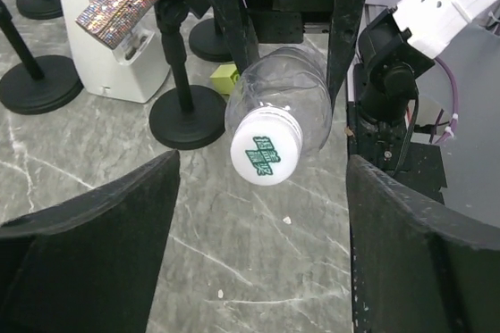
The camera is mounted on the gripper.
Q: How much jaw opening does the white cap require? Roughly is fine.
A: 1 inch
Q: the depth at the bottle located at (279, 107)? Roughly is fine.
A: 6 inches
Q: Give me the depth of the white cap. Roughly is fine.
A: 6 inches
